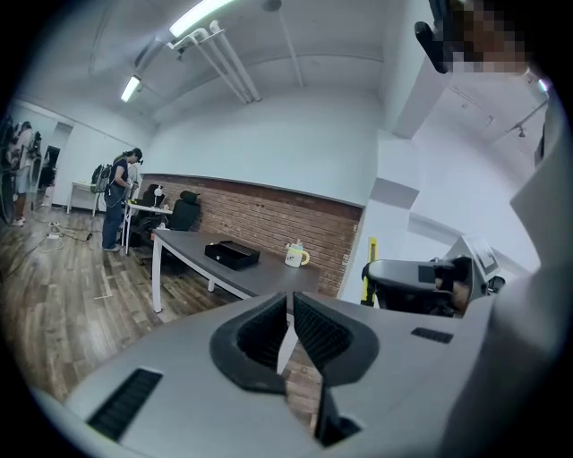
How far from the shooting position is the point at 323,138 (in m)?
1.284

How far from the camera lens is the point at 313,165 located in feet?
4.252

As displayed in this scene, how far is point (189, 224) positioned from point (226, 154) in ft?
3.558

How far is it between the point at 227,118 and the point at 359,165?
2049 mm

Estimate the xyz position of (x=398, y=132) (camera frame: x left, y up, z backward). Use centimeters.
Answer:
(-102.3, 86.9, -87.7)

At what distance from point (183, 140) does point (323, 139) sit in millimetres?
2636

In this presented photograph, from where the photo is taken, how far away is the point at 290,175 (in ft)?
4.440

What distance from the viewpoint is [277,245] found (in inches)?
57.75

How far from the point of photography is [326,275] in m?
1.312

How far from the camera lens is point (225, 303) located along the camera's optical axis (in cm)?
133.4

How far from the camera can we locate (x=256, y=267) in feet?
2.554

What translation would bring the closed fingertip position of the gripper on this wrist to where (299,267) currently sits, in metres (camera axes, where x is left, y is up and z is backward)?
(-0.088, -0.264, -0.936)

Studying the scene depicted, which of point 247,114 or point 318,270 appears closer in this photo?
point 318,270

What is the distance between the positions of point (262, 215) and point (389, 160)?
136.9 centimetres

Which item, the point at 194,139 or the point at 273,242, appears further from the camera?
the point at 194,139

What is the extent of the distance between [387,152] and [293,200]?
1024 mm

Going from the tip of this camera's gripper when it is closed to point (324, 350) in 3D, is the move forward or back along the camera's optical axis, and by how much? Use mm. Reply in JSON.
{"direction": "back", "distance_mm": 45}

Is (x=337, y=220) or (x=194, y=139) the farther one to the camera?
(x=194, y=139)

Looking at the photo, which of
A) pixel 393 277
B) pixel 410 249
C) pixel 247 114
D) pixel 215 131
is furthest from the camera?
pixel 215 131

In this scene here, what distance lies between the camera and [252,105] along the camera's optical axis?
1.586 metres

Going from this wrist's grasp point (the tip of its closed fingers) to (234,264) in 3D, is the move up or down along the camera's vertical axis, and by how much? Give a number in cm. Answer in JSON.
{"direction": "down", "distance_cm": 13.5}

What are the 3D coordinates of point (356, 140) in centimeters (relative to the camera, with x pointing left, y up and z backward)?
(-73.0, 91.1, -119.1)

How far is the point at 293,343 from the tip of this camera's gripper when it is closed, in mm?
582

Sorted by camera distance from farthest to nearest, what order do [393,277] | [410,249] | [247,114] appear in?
1. [247,114]
2. [410,249]
3. [393,277]

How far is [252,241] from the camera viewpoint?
155.3 centimetres

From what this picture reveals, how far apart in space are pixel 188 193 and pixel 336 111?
89.63 inches

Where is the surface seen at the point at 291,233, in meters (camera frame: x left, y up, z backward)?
(-0.043, -0.063, -1.438)
